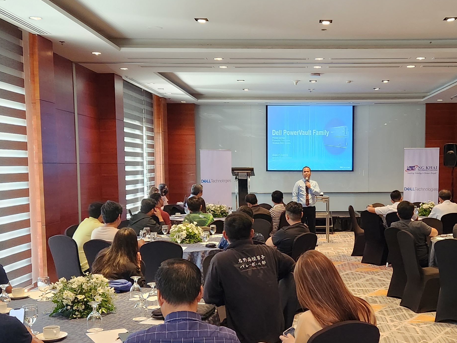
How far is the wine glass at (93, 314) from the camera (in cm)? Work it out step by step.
Endpoints: (92, 301), (95, 331)
Physical span ≈ 17.3 cm
Apparent span = sqrt((95 - 92)^2 + (331 - 301)^2) = 30 px
Focal length ≈ 660 px
Depth = focal length * physical span / apparent span = 660 * 17.3 / 30 = 380.6 cm
